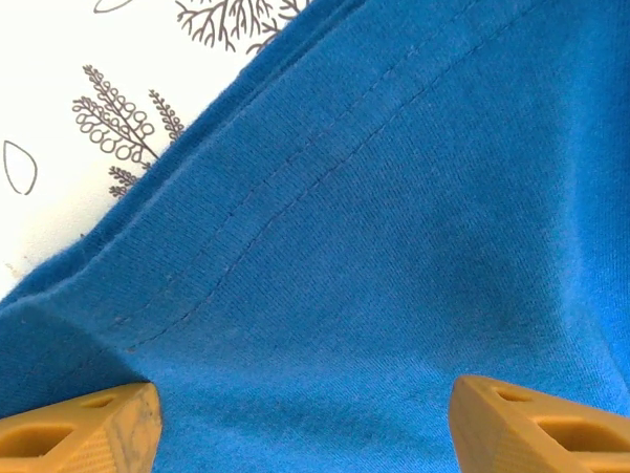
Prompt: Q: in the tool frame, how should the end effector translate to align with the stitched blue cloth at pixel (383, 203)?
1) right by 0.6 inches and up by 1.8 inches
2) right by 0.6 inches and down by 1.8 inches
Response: 1

